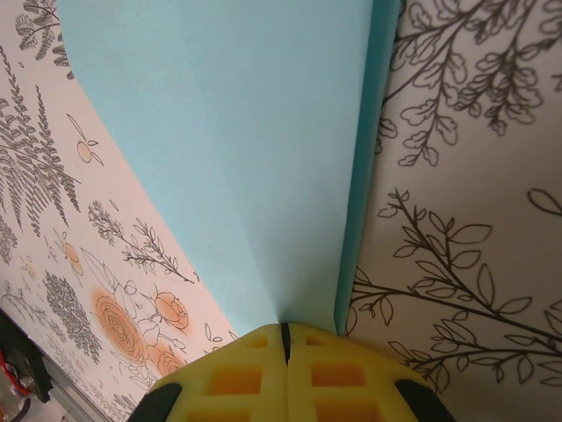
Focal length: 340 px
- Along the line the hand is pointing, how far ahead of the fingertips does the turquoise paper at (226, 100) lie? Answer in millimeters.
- Around 8 mm to go.
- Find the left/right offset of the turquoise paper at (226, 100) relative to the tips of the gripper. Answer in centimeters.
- 1.3 cm left, roughly.
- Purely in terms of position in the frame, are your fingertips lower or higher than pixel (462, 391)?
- The fingertips are higher in the frame.
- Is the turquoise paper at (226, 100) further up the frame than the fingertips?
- Yes.
